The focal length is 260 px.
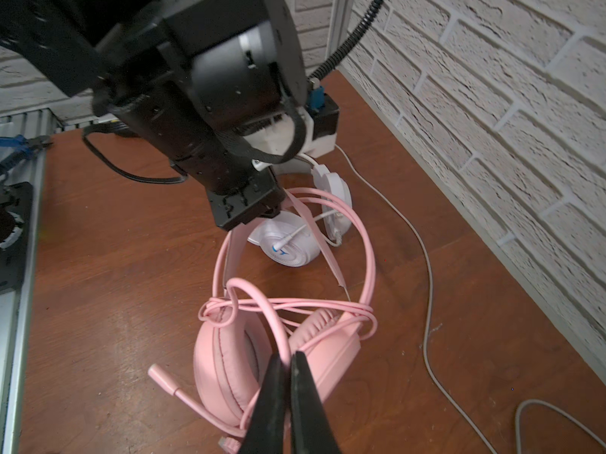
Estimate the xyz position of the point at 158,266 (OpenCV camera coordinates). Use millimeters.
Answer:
(-231, 58, 393)

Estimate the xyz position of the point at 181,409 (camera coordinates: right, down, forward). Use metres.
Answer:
(-0.150, 0.211, 0.310)

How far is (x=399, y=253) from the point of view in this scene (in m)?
0.442

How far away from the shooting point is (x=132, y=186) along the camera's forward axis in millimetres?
460

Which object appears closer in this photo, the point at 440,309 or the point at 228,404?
the point at 228,404

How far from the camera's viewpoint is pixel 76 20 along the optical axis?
0.115 metres

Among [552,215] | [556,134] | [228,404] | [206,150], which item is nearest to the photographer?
[206,150]

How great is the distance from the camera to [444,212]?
493 millimetres

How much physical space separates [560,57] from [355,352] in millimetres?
434

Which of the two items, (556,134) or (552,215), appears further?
(552,215)

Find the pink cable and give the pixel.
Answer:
(272, 314)

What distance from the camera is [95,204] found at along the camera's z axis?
0.436 meters

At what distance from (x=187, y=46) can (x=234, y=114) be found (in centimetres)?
3.6

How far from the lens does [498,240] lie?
486 millimetres

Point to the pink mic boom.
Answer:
[173,386]

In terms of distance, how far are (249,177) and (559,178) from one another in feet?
1.444

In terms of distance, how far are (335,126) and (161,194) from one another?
367 mm

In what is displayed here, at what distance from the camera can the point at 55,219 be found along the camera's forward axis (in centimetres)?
41.4

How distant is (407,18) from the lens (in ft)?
1.703
